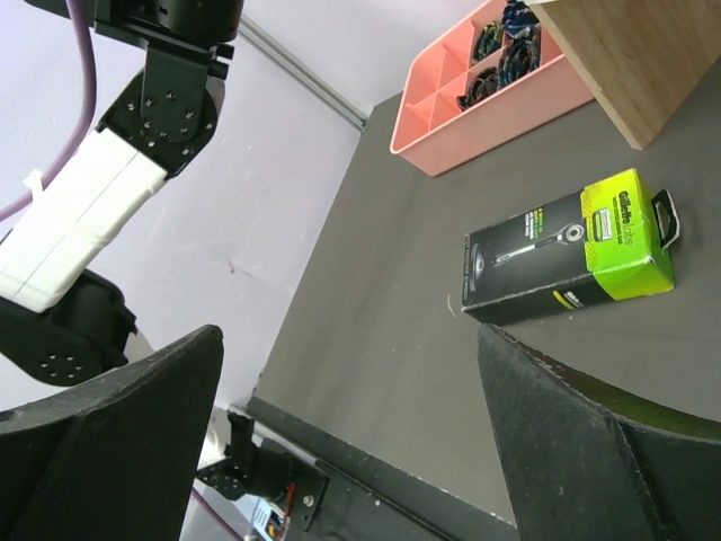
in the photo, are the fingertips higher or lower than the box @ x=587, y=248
lower
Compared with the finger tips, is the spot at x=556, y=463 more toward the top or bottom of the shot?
bottom
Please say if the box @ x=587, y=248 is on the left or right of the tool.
right
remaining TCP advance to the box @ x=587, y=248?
18cm
